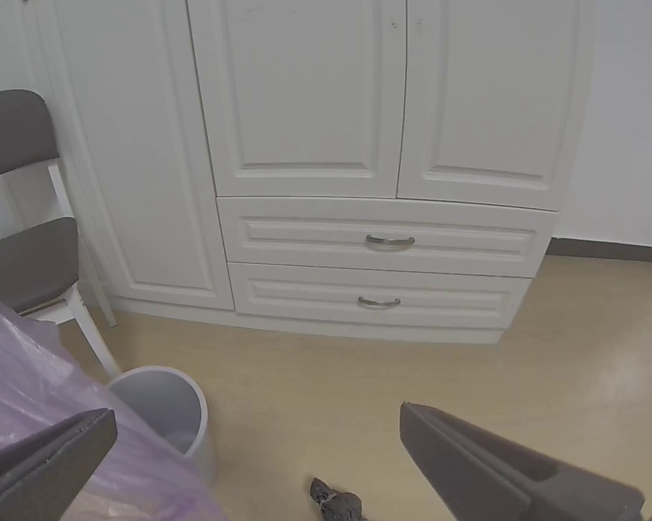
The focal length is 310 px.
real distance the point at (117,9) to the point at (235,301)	78 centimetres
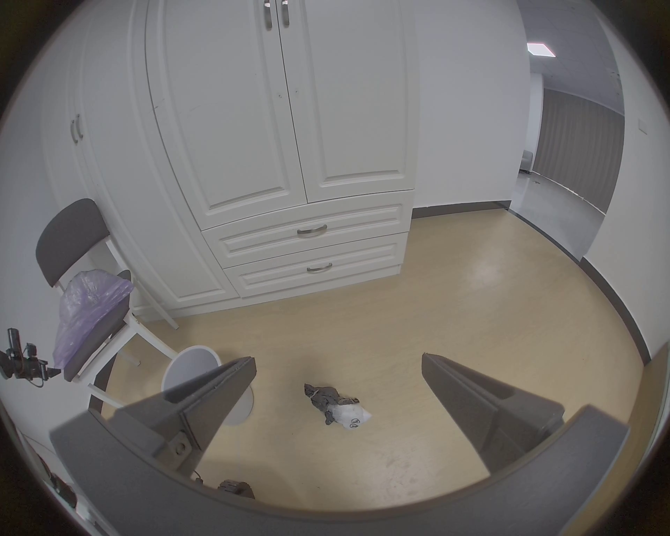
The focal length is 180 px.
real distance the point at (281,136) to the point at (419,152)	102 centimetres
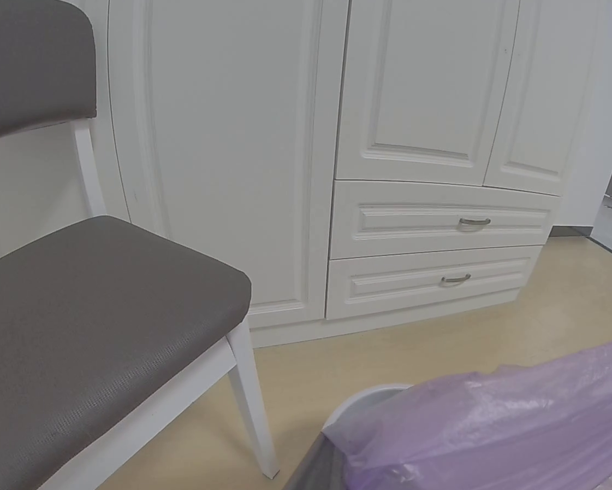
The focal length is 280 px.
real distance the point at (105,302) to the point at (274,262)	41 centimetres
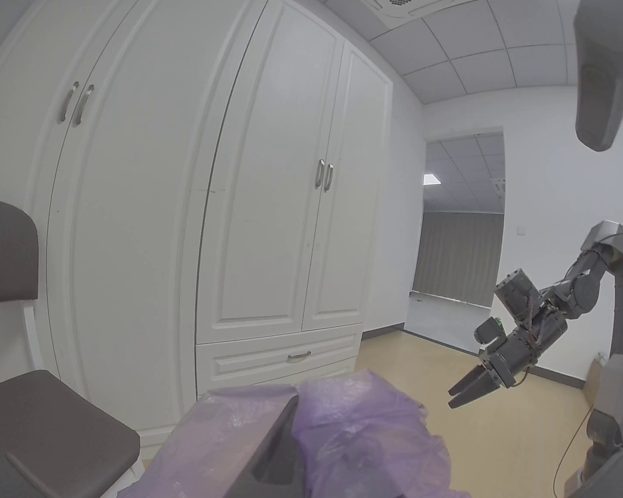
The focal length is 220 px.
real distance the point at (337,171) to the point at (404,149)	181 centimetres
